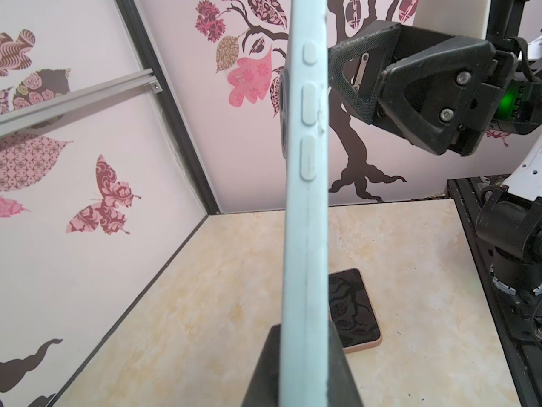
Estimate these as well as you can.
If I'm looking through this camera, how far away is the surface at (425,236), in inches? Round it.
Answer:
Around 23 in.
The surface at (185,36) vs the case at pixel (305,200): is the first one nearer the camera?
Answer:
No
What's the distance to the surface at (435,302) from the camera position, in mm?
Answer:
The camera is 455 mm from the surface at (435,302).
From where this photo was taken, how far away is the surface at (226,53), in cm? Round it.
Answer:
Close to 73 cm.
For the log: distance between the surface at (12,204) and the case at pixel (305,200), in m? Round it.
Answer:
They're about 0.68 m apart.
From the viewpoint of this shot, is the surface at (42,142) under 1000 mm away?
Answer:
Yes
